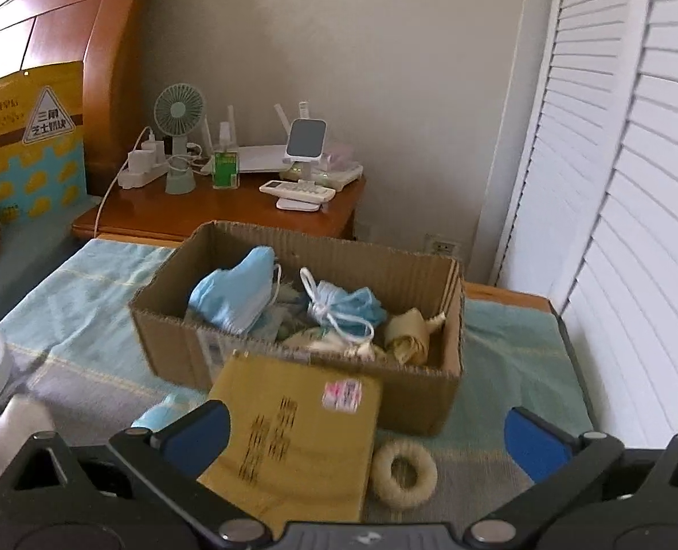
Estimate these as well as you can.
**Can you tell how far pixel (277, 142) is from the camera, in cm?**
About 95.2 centimeters.

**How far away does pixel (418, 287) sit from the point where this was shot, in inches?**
About 14.2 inches.

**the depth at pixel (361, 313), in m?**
About 0.298 meters.

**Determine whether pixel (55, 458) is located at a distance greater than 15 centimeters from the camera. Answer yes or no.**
No.

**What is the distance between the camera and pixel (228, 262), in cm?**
About 38.9 centimeters.

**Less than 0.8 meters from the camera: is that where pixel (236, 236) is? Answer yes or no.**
Yes.

